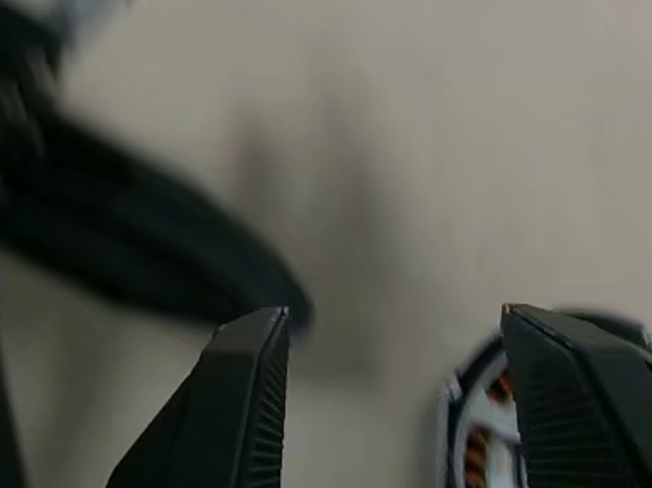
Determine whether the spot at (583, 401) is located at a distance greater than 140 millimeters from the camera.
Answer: no
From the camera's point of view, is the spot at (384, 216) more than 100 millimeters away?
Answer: yes
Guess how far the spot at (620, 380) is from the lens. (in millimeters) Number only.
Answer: 71
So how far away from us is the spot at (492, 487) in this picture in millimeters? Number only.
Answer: 156
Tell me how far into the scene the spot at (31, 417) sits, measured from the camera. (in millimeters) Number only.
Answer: 175
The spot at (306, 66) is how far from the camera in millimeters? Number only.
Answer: 263
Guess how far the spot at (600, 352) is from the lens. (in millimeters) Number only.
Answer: 76
